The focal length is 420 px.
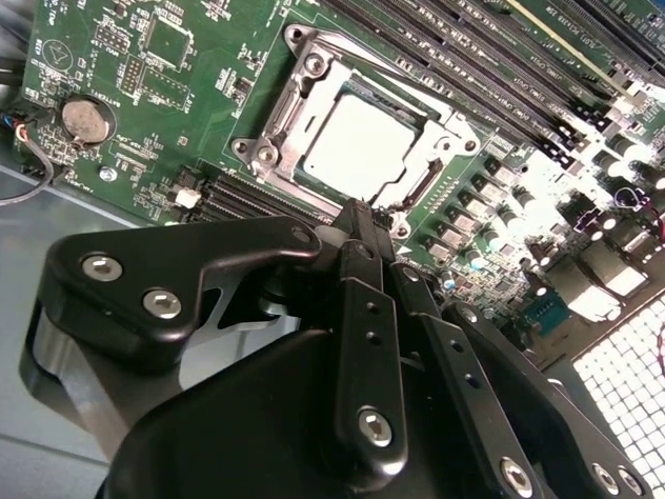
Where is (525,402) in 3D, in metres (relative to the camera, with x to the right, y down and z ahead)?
(0.045, 0.036, 0.096)

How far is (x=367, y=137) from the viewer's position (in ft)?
0.619

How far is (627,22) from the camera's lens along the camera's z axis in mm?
168

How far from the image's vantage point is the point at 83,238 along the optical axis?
0.077 metres

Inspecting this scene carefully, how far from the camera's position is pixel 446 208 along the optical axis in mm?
219

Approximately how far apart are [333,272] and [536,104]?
0.446 feet

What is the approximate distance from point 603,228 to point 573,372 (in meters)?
0.080

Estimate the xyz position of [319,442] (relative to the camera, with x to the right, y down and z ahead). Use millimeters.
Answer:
(-2, 31, 66)

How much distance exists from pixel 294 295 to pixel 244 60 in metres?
0.118

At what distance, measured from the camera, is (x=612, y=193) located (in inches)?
8.40

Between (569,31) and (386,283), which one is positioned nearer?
(386,283)

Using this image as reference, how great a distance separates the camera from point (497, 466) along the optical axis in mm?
64

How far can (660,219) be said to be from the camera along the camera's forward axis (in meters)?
0.191

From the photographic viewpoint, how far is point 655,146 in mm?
200

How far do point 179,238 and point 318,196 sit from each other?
128 millimetres

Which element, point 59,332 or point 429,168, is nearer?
point 59,332

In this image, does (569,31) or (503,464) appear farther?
(569,31)
